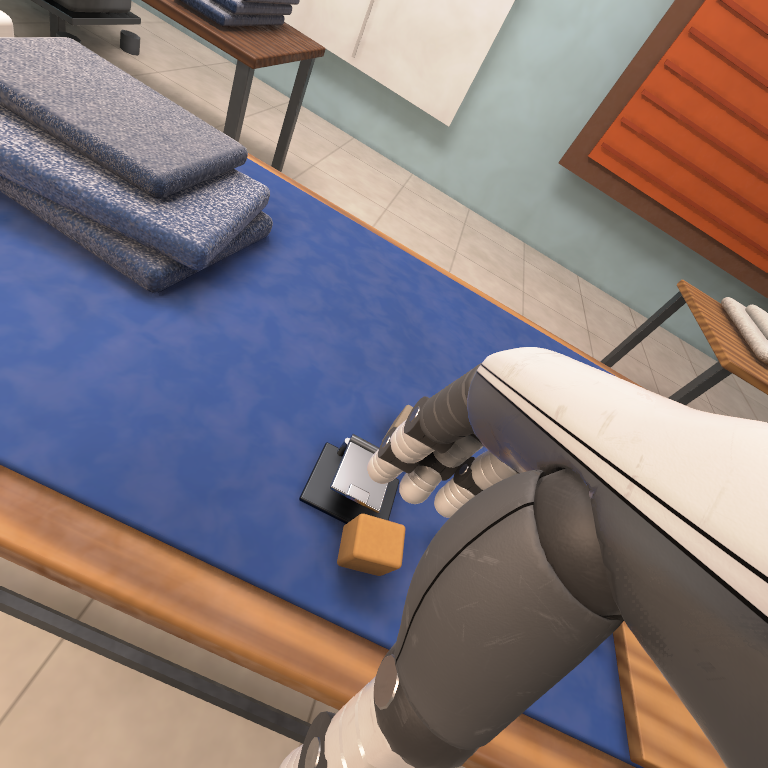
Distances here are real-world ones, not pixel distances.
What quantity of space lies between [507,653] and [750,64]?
4.263 m

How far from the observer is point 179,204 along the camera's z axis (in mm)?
694

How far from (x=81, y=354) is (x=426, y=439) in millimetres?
525

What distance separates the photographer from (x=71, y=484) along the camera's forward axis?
0.461 meters

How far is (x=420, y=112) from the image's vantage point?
370.2cm

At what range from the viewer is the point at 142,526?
46.6 centimetres

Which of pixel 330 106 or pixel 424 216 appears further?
pixel 330 106

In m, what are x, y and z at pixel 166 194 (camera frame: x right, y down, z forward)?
(-0.329, -0.286, 0.676)

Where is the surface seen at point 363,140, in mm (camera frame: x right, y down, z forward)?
(-181, -2147, 3941)

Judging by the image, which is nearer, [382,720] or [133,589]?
[382,720]

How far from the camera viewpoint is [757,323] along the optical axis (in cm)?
237.5

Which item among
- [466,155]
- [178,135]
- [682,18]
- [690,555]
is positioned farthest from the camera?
[466,155]

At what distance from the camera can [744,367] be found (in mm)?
2045

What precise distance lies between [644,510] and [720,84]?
4209 millimetres

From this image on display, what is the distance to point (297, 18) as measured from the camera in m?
3.400

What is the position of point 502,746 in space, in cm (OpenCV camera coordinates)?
(13.1, 40.1, 49.4)

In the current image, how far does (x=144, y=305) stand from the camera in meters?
0.653

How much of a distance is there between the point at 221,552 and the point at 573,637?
0.463 metres

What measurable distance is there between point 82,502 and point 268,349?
32.8cm

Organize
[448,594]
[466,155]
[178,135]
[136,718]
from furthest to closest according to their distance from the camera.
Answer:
[466,155]
[136,718]
[178,135]
[448,594]

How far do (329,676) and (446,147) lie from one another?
412.0 centimetres

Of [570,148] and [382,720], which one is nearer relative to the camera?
[382,720]

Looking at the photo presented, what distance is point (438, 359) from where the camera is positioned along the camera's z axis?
0.891 m
